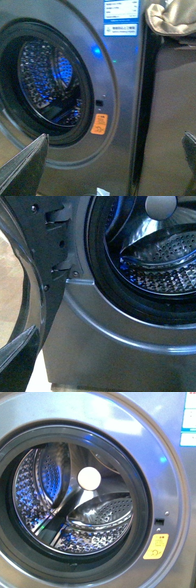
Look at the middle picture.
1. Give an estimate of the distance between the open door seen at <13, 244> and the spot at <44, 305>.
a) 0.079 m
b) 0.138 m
a) 0.079 m
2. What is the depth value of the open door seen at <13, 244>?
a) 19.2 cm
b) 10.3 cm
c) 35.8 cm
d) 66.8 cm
a) 19.2 cm
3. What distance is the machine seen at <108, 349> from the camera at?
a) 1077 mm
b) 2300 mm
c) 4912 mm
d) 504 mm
d) 504 mm
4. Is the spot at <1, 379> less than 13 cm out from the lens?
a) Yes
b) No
a) Yes
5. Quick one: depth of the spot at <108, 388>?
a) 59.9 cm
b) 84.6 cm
a) 59.9 cm
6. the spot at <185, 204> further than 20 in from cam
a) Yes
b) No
a) Yes
